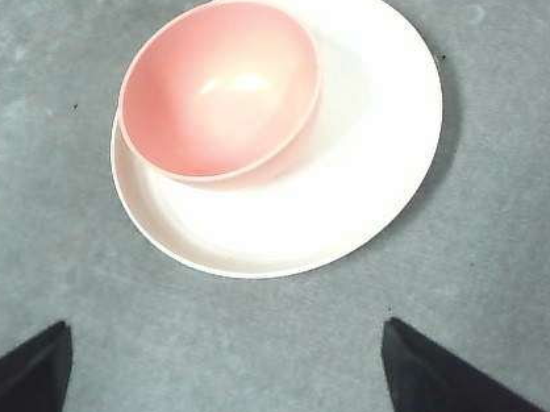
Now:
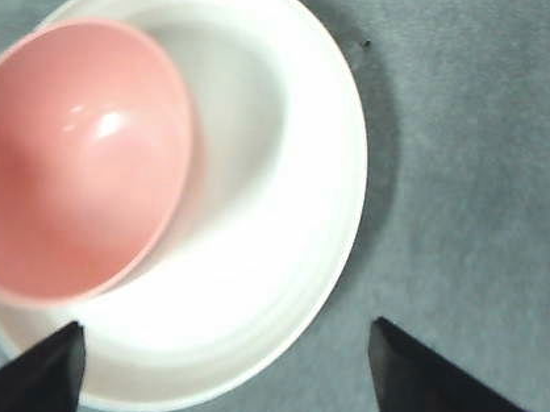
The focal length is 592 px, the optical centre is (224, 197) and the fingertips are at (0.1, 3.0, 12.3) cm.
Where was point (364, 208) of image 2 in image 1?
[431, 165]
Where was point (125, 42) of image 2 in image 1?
[279, 19]
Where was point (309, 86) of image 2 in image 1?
[401, 75]
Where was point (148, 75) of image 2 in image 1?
[288, 47]
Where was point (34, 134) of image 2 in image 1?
[181, 79]
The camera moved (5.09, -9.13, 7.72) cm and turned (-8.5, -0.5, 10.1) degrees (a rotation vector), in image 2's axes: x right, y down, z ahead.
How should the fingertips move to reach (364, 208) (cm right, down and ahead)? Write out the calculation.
Match in image 1: (431, 165)
Lens distortion: small
Without the rotation = (431, 165) rotated by (8.5, 0.5, -10.1) degrees = (425, 38)
Shift in y = 38 − 208 = -170 px
Pixels from centre = 38 − 197 = -159 px
Depth = (focal length × move down − pixels from centre × move ahead) ÷ shift = (592 × (-9.13) − (-159) × 7.72) ÷ (-170) = (-5404.96 − (-1227.48)) ÷ (-170) = -4177.48 ÷ (-170) = 24.6 cm
Right of the camera = (x − centre x) × depth ÷ focal length = (364 − 224) × 24.6 ÷ 592 = 5.8 cm
Down from the camera = (y − centre y) × depth ÷ focal length = (208 − 197) × 24.6 ÷ 592 = 0.5 cm
From the fingertips = (right, down, depth) − fingertips = (5.8, 0.5, 24.6) − (0.1, 3.0, 12.3) = (5.7, -2.5, 12.3) cm
Would the fingertips close on that exact spot? no
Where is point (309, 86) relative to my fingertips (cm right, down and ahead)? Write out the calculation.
Match in image 1: (401, 75)
Lens distortion: small
Without the rotation = (401, 75) rotated by (8.5, 0.5, -10.1) degrees = (382, -52)
Shift in y = -52 − 86 = -138 px
Pixels from centre = -52 − 197 = -249 px
Depth = (focal length × move down − pixels from centre × move ahead) ÷ shift = (592 × (-9.13) − (-249) × 7.72) ÷ (-138) = (-5404.96 − (-1922.28)) ÷ (-138) = -3482.68 ÷ (-138) = 25.2 cm
Right of the camera = (x − centre x) × depth ÷ focal length = (309 − 224) × 25.2 ÷ 592 = 3.6 cm
Down from the camera = (y − centre y) × depth ÷ focal length = (86 − 197) × 25.2 ÷ 592 = -4.7 cm
From the fingertips = (right, down, depth) − fingertips = (3.6, -4.7, 25.2) − (0.1, 3.0, 12.3) = (3.5, -7.7, 12.9) cm
Would the fingertips close on that exact spot? no
